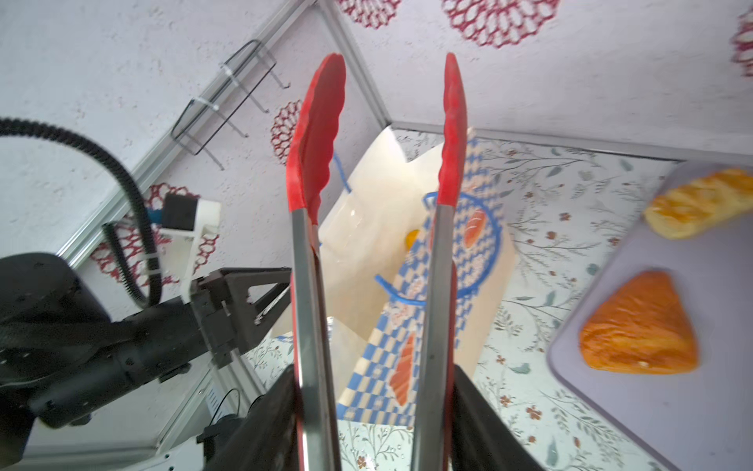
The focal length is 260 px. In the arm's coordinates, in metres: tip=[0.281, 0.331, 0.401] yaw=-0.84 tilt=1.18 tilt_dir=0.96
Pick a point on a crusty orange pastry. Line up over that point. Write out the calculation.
Crusty orange pastry: pixel (636, 334)
Where the gripper would land: (371, 379)
Gap right in the image ≈ 0.175 m
Gap up in the image ≈ 0.077 m
Image right, in the arm's axes = (cos(yaw), sin(yaw)) = (cos(-0.84), sin(-0.84)) = (0.667, -0.745)
Image up, in the arm's axes = (-sin(yaw), cos(yaw)) = (0.745, 0.667)
Move = gap right × image right + gap up × image up = 0.175 × (0.667, -0.745) + 0.077 × (0.745, 0.667) = (0.174, -0.079) m
Target = tip + move = (0.281, 0.331) + (0.174, -0.079) = (0.455, 0.252) m
Distance to move = √(0.174² + (-0.079)²) = 0.191 m
Lined up to begin with (within 0.02 m)? 0.191 ≥ 0.02, so no
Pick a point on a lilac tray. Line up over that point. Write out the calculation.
Lilac tray: pixel (686, 416)
Where the gripper would land: (371, 379)
Gap right in the image ≈ 0.190 m
Gap up in the image ≈ 0.002 m
Image right, in the arm's axes = (cos(yaw), sin(yaw)) = (cos(-0.84), sin(-0.84)) = (0.667, -0.745)
Image up, in the arm's axes = (-sin(yaw), cos(yaw)) = (0.745, 0.667)
Move = gap right × image right + gap up × image up = 0.190 × (0.667, -0.745) + 0.002 × (0.745, 0.667) = (0.128, -0.140) m
Target = tip + move = (0.281, 0.331) + (0.128, -0.140) = (0.409, 0.191) m
Distance to move = √(0.128² + (-0.140)²) = 0.190 m
Lined up to begin with (within 0.02 m)? 0.190 ≥ 0.02, so no
